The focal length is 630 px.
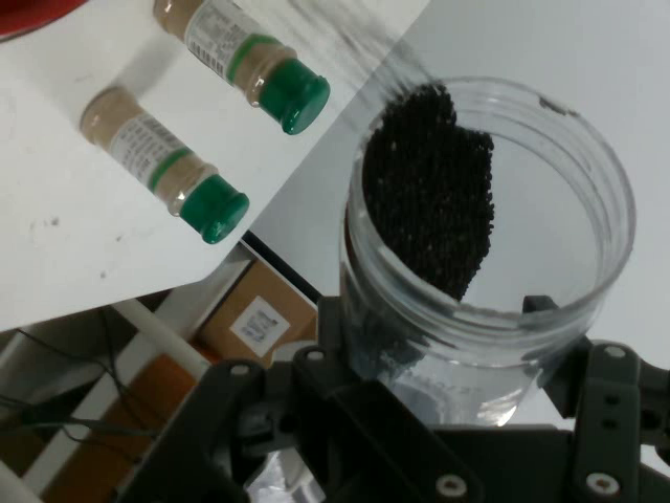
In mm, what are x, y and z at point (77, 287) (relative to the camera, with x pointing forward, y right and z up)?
(521, -211, -30)

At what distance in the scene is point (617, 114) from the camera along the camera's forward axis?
2.768ft

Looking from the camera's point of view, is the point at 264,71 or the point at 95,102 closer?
the point at 264,71

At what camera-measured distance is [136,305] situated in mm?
1178

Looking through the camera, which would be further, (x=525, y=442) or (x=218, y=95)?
(x=218, y=95)

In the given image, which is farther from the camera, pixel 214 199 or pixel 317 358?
pixel 214 199

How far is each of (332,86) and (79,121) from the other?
0.359 meters

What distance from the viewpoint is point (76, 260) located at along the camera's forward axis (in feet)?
1.589

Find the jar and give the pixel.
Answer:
(503, 272)

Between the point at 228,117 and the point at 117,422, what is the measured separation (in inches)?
35.99

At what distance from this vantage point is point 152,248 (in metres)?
0.591

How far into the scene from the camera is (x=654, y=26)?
2.561 feet

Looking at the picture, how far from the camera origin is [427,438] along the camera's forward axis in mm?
103

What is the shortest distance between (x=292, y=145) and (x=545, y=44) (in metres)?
0.384

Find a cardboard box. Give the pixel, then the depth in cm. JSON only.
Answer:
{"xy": [257, 320], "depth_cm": 131.3}

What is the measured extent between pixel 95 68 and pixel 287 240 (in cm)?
69.5

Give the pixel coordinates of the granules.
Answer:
[429, 199]

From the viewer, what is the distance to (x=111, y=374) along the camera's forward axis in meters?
1.223

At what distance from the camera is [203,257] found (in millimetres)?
732

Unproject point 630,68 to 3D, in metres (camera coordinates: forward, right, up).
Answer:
(0.813, 0.375, 0.232)
